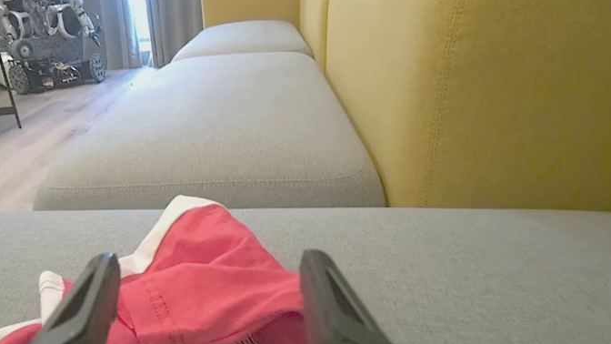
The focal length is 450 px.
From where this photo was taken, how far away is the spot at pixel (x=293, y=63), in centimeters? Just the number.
144.4
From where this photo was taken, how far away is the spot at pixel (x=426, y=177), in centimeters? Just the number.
64.8
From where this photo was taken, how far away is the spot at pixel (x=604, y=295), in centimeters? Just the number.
36.0
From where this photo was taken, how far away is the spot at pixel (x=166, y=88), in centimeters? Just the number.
111.6
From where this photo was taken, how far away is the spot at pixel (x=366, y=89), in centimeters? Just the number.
90.2
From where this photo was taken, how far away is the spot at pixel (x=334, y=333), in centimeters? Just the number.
8.3
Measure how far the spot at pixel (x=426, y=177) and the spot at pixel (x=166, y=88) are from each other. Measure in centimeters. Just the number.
72.2
